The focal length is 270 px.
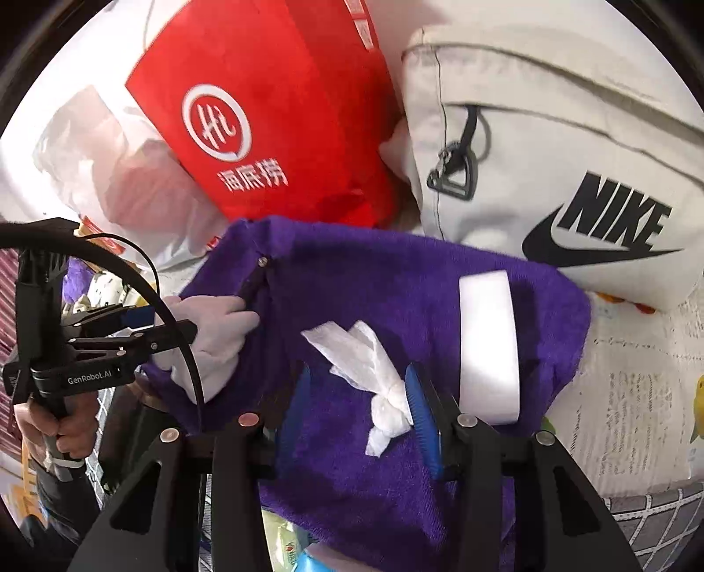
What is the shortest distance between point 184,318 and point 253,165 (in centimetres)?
14.5

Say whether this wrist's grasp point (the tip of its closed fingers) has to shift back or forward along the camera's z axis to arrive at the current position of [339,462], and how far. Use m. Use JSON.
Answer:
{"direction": "forward", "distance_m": 0.023}

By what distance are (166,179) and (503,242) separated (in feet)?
1.27

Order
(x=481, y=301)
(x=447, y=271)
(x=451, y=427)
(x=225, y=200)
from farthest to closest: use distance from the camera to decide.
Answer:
(x=225, y=200)
(x=447, y=271)
(x=481, y=301)
(x=451, y=427)

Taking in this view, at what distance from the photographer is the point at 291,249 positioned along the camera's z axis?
0.26 meters

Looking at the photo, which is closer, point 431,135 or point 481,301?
point 481,301

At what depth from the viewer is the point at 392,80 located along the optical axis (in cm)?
18.9

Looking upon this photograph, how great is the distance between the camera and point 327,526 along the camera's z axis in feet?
0.36

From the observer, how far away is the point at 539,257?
0.501 feet

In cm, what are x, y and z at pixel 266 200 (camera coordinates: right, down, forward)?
(-9.2, -10.0, 25.0)

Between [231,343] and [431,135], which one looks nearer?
[431,135]

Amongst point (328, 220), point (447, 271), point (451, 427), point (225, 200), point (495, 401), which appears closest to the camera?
point (451, 427)

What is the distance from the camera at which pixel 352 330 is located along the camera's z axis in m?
0.19

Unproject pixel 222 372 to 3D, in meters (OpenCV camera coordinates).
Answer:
(-0.105, 0.056, 0.186)

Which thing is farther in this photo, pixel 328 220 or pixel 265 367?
pixel 328 220

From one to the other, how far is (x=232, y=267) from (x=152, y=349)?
0.15m

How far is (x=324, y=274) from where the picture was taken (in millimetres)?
240

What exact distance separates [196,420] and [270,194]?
0.21 metres

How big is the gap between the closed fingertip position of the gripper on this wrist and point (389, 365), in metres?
0.04

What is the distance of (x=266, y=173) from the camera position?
0.21 metres

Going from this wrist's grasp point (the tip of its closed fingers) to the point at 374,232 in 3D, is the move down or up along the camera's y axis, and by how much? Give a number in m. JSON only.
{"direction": "up", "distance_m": 0.090}

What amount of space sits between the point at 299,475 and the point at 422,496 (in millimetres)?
81

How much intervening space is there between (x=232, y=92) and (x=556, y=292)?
0.27 meters

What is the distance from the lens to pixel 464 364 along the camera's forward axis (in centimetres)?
12.3

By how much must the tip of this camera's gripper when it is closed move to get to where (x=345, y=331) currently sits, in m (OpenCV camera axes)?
(-0.010, -0.014, 0.058)

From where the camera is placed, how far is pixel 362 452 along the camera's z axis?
152mm

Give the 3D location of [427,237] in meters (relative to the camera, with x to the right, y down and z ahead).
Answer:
(0.052, -0.046, 0.194)
